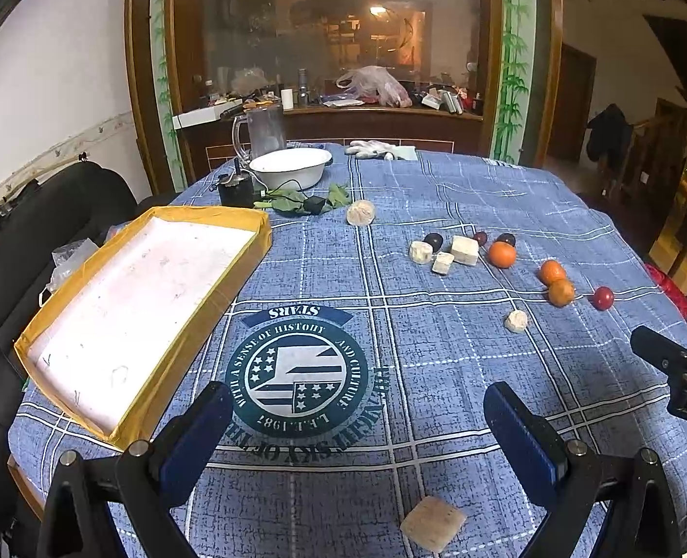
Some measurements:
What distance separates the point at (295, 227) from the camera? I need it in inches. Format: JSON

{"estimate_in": 16.0}

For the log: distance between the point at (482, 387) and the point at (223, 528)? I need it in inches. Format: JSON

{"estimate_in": 8.7}

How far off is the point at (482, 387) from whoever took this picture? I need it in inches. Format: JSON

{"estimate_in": 8.4}

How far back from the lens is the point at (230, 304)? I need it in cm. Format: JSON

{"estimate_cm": 30.2}

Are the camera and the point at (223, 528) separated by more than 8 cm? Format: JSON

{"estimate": true}

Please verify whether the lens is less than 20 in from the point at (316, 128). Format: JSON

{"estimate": false}

